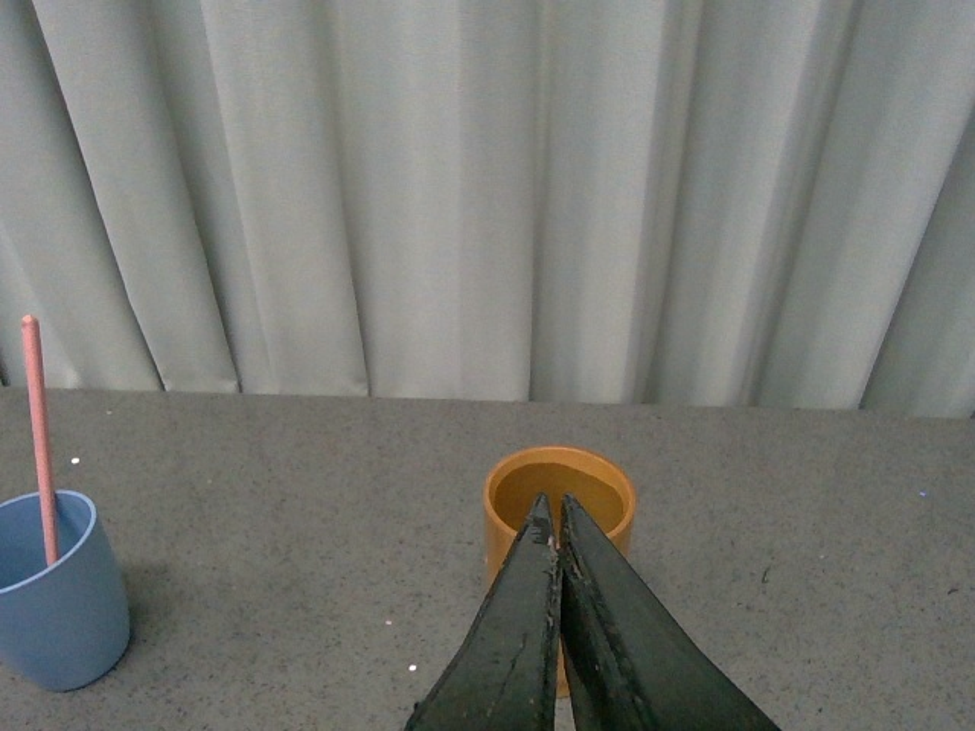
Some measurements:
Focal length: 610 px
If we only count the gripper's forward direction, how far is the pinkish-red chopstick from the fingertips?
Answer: 9.6 inches
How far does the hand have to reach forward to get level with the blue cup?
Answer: 5.9 inches
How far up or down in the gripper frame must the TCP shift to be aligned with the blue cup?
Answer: Down by 8.4 inches
